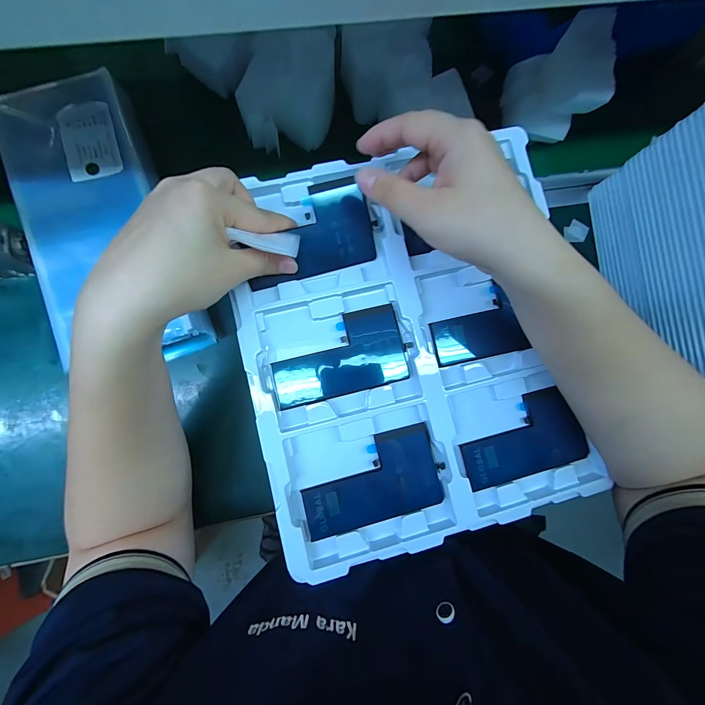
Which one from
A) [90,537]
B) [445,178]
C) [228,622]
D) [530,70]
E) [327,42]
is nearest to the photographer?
[445,178]

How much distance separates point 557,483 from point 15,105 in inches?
24.86

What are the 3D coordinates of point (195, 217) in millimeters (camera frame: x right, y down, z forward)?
(-91, -78, 174)

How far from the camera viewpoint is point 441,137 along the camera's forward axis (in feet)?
0.587

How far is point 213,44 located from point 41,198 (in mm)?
237

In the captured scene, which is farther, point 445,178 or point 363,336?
point 363,336

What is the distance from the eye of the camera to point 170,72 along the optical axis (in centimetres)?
35.4

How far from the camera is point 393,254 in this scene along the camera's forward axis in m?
0.253

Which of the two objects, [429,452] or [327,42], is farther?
[327,42]

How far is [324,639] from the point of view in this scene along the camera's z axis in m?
0.188

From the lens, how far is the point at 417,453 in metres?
0.245

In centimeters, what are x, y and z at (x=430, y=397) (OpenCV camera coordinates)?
(6.3, 3.6, 24.3)

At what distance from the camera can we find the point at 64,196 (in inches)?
11.75

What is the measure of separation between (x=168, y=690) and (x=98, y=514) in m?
0.123

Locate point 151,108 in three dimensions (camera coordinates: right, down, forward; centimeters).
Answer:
(-24.6, -29.7, 36.7)

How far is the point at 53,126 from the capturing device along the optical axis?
307 millimetres

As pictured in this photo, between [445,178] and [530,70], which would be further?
[530,70]

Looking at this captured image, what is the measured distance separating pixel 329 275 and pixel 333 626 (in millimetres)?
251

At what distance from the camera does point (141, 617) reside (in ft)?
0.603

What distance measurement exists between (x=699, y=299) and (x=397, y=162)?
30.8 cm

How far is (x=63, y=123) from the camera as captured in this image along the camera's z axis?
30.8cm

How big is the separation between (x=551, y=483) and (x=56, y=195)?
20.96 inches

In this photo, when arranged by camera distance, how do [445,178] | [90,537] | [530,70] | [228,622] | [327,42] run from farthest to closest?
1. [530,70]
2. [327,42]
3. [90,537]
4. [228,622]
5. [445,178]
